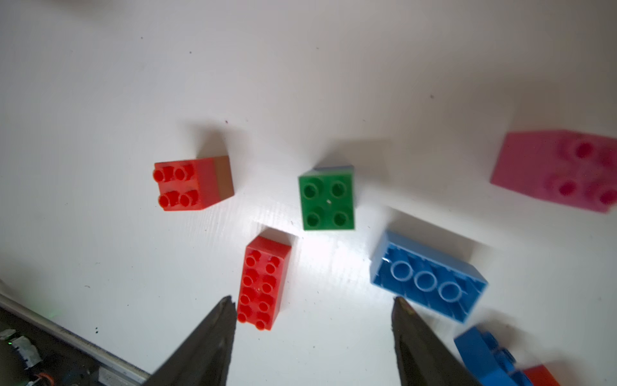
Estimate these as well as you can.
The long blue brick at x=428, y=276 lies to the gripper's right.
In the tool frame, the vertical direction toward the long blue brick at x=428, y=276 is down.
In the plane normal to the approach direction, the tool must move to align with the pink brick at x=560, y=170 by 118mm to the right and 50mm up.
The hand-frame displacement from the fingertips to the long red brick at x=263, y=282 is 36mm to the left, 41mm down and 51mm forward.
